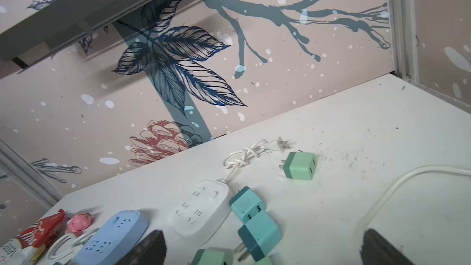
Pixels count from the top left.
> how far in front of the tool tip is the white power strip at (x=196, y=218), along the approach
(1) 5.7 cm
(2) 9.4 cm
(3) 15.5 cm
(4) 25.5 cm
(3)
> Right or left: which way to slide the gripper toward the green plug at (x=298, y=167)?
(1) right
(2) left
(1)
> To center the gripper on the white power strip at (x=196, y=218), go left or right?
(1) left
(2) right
(1)
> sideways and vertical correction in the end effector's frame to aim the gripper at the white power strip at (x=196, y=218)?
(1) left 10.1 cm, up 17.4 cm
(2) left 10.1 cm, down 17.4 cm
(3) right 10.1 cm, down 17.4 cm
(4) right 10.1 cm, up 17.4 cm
(2)
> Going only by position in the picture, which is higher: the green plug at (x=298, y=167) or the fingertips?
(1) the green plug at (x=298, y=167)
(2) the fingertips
(1)
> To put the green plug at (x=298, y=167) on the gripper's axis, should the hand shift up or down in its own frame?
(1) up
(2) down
(2)
